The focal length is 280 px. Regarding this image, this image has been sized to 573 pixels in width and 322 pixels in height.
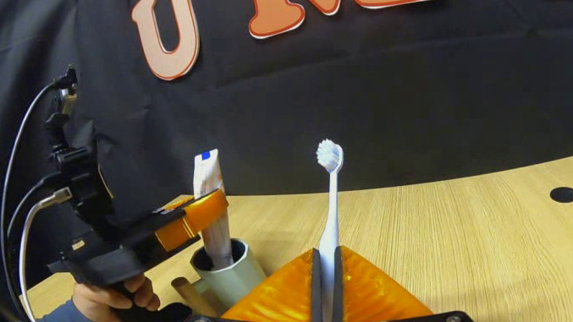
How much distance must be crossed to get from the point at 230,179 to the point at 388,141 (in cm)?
40.6

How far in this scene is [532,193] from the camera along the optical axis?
29.1 centimetres

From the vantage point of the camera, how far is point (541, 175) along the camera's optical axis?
0.314 meters

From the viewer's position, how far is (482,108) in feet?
1.154

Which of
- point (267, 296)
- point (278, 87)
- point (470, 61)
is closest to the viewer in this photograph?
point (267, 296)

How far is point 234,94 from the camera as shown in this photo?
55.8 cm

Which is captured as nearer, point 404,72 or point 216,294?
point 216,294

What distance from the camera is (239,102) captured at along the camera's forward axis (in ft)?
1.846

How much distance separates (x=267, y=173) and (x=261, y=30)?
0.350 meters

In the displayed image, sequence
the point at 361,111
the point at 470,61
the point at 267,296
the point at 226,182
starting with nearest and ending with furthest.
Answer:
1. the point at 267,296
2. the point at 470,61
3. the point at 361,111
4. the point at 226,182

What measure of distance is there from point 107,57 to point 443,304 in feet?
3.554

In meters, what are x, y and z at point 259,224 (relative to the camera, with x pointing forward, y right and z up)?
(0.506, -0.054, -0.137)

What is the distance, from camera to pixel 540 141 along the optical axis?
1.058 ft

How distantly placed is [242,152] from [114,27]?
0.662 m

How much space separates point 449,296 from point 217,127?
0.585 m

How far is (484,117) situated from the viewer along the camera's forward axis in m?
0.357

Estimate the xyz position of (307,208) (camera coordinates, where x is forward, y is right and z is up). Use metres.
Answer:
(0.514, 0.039, -0.104)

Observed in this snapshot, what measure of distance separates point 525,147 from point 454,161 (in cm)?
14.4

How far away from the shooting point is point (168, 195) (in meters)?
0.870

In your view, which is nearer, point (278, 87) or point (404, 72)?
point (404, 72)

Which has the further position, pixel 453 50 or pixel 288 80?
pixel 288 80

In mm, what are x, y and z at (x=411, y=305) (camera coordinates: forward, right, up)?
(82, 45, -65)

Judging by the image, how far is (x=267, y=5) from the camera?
41.9 centimetres
